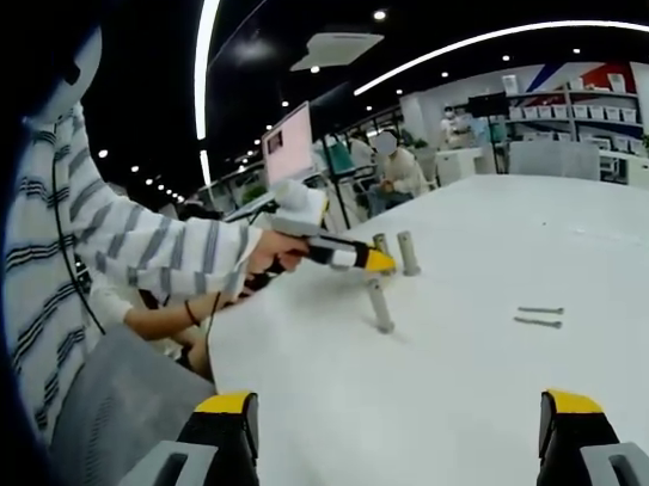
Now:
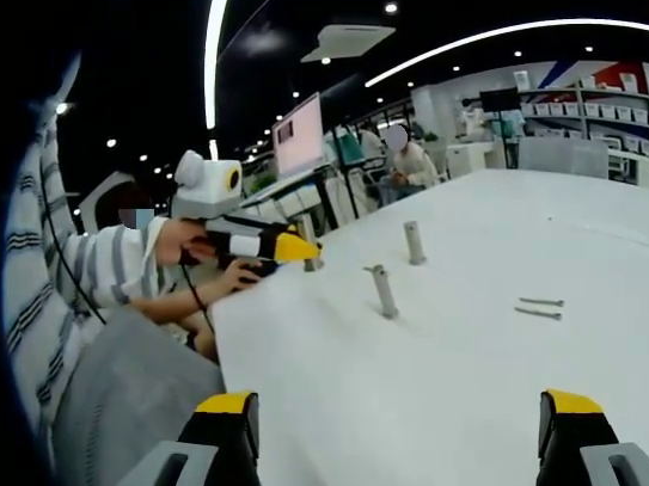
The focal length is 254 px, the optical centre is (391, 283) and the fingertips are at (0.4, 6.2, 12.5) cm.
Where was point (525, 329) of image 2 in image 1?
[524, 338]
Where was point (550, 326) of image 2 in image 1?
[549, 334]
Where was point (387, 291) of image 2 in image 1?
[383, 305]
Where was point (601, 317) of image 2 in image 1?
[601, 322]
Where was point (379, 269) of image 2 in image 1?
[374, 283]
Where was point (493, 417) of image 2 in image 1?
[493, 427]
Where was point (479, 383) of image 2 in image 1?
[479, 395]
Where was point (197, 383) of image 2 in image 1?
[191, 399]
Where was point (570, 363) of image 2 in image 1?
[571, 371]
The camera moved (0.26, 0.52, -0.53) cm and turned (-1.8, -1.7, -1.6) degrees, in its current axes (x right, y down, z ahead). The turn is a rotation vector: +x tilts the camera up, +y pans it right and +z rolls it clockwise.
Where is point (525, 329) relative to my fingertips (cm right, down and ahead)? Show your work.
Same point in image 1: (524, 338)
Lens distortion: too large to triangulate
Depth by eye ≈ 22.1 cm
Right of the camera ≈ 13.1 cm
Down from the camera ≈ 4.5 cm
Offset = (right, down, depth) − fingertips = (13.1, 4.5, 22.1) − (0.4, 6.2, 12.5) = (12.7, -1.7, 9.6) cm
Would the fingertips close on that exact spot? no
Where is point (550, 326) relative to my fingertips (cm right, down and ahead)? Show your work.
Same point in image 1: (549, 334)
Lens distortion: too large to triangulate
Depth by eye ≈ 21.3 cm
Right of the camera ≈ 15.7 cm
Down from the camera ≈ 4.2 cm
Offset = (right, down, depth) − fingertips = (15.7, 4.2, 21.3) − (0.4, 6.2, 12.5) = (15.3, -2.0, 8.8) cm
Would the fingertips close on that exact spot? no
